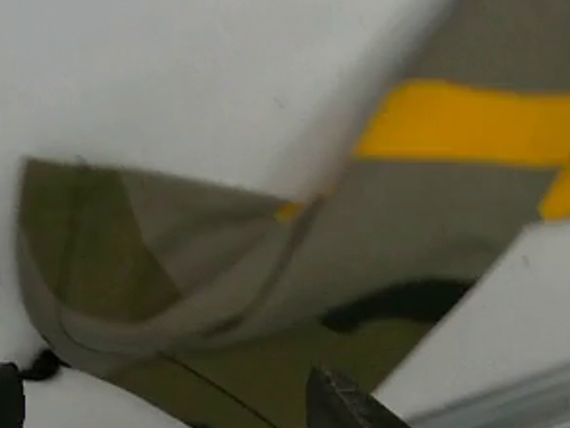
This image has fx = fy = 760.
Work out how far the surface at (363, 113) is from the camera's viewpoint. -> 0.273 meters
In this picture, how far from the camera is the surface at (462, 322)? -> 0.297 meters
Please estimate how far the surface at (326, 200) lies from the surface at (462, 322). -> 0.081 meters
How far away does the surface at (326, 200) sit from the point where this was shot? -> 0.257 meters
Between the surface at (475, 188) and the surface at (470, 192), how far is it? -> 0.002 meters
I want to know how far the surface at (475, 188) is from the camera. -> 0.263 meters
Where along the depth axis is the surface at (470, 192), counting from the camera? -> 0.263 meters
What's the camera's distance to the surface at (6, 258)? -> 0.282 meters
